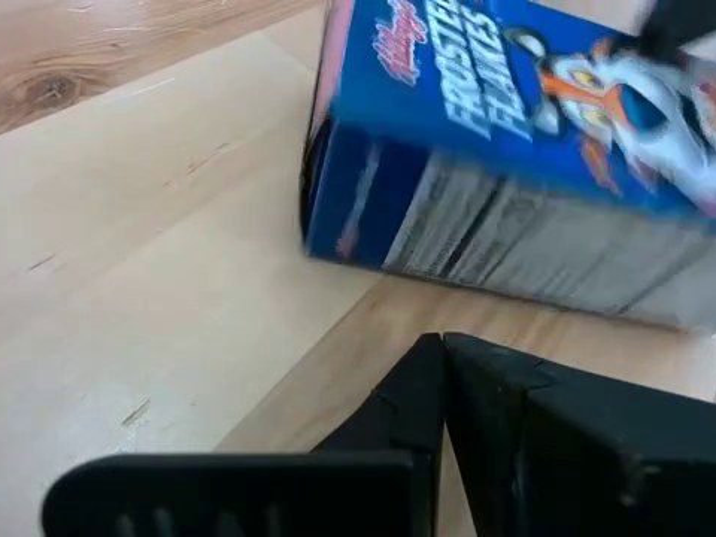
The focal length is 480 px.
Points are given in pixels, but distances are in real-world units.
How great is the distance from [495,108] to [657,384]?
8.4cm

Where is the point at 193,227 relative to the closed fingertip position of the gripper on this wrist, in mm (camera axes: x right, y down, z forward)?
(-56, -29, 5)

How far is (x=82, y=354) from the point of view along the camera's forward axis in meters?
0.09

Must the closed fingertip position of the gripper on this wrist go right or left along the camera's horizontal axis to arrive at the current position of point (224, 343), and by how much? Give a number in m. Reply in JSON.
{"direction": "left", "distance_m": 0.045}

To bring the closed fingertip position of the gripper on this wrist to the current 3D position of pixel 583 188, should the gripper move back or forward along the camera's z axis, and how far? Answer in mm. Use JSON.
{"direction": "back", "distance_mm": 21}

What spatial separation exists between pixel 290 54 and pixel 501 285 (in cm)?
9.7

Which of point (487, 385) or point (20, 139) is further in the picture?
point (20, 139)

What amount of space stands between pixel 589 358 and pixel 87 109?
0.14 metres

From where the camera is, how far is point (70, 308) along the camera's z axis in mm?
98

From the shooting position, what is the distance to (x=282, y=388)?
0.10 meters

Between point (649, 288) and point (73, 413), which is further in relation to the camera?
point (649, 288)

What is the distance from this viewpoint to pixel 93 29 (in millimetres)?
138

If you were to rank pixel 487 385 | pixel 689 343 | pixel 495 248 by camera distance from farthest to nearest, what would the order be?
pixel 689 343
pixel 495 248
pixel 487 385

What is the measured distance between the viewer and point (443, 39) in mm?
100

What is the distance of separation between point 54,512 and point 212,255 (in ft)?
0.25

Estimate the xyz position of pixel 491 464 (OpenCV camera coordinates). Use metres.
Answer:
(0.019, 0.028, 0.068)

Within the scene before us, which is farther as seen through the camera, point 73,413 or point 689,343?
point 689,343

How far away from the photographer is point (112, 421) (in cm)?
8.9

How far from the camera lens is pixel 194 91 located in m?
0.14

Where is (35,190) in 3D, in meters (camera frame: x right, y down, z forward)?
(-0.070, -0.017, 0.109)

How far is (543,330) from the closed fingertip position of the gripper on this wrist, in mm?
31

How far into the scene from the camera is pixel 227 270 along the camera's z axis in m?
0.11

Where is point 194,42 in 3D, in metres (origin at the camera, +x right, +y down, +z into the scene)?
(-0.047, -0.066, 0.145)

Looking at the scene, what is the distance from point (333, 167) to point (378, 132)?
12mm

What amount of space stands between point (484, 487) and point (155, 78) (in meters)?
0.13

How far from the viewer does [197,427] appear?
0.301ft

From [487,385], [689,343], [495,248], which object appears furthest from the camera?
[689,343]
